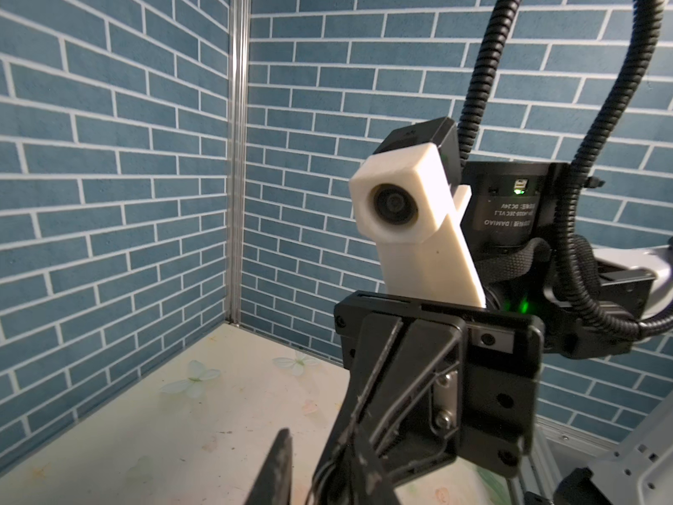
The axial distance from the jaws to the silver screw at pixel (442, 418) is 21 mm.
For alignment with the silver screw at pixel (442, 418), the direction of travel is right.
